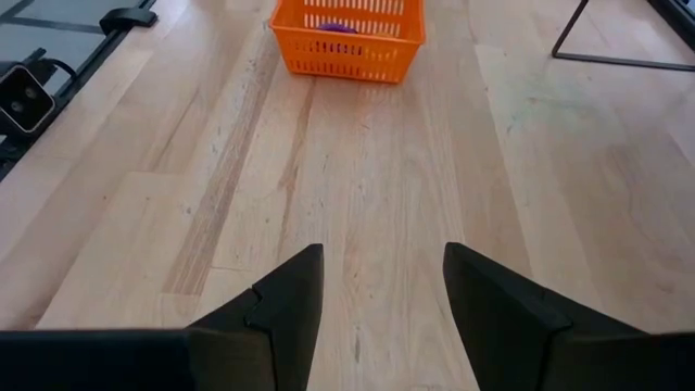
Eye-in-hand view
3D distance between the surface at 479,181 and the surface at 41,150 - 38.2 centimetres
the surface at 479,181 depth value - 31.0 centimetres
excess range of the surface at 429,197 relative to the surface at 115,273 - 5.6 centimetres
